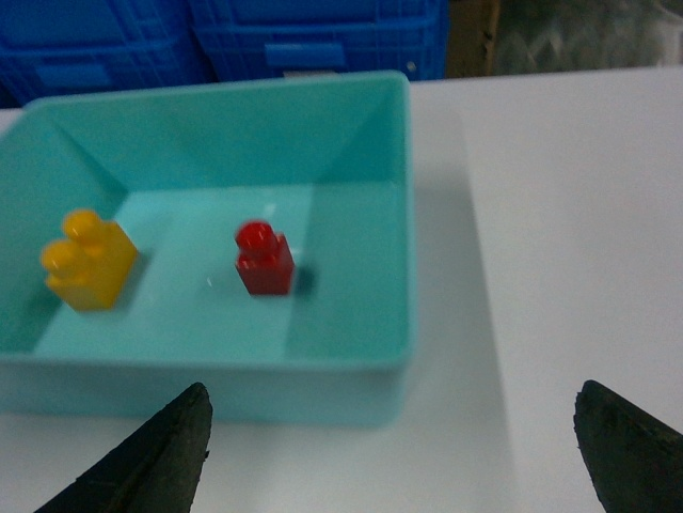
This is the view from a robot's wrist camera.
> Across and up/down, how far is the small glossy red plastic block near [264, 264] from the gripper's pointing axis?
Left 7.0 cm / down 7.7 cm
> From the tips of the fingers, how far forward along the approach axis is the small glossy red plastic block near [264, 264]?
18.2 cm
